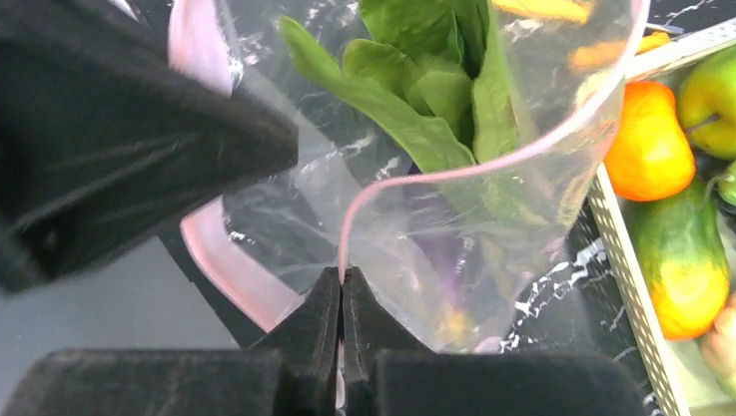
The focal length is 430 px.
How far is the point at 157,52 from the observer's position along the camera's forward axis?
0.101 meters

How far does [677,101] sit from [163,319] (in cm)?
51.1

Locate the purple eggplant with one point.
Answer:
(452, 280)

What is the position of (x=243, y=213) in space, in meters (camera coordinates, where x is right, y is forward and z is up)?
(-0.125, 0.427, -0.006)

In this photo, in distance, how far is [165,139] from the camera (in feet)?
0.354

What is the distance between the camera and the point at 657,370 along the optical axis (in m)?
0.331

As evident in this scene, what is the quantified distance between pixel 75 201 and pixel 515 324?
1.214 ft

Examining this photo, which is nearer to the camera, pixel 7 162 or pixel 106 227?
pixel 7 162

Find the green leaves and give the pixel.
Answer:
(422, 105)

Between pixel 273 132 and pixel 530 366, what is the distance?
0.357 ft

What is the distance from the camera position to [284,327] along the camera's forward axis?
8.9 cm

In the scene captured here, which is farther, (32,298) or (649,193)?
(32,298)

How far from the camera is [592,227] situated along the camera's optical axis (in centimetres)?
37.1

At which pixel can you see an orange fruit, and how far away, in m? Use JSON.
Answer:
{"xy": [647, 141], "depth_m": 0.286}

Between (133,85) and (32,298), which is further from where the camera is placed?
(32,298)

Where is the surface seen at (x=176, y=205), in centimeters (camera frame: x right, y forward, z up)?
(-5.5, 12.2, 0.1)

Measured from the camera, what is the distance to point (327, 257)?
16.41 inches

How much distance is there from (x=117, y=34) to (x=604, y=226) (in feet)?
1.137

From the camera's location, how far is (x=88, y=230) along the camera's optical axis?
110 mm

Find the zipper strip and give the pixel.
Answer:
(449, 175)

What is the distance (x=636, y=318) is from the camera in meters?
0.342
